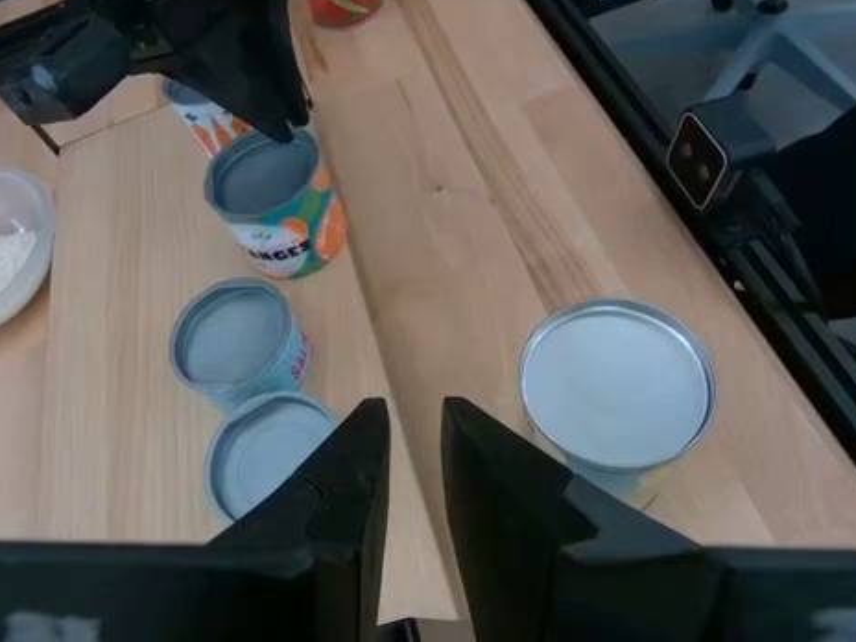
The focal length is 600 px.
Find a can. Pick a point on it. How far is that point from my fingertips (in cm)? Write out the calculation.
Where the fingertips would meet: pixel (411, 420), depth ≈ 11.0 cm
Can: pixel (237, 338), depth ≈ 30.2 cm
Ahead = object depth - fingertip depth = 30.2 - 11.0 = 19.2 cm
Right of the fingertips ≈ -7.0 cm
Down from the fingertips ≈ -0.8 cm
Distance = √(ahead² + right² + down²) = √(19.2² + (-7.0)² + (-0.8)²) = 20.5 cm
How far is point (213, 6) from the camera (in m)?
0.245
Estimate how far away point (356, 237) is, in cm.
40.4
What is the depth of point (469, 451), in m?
0.085
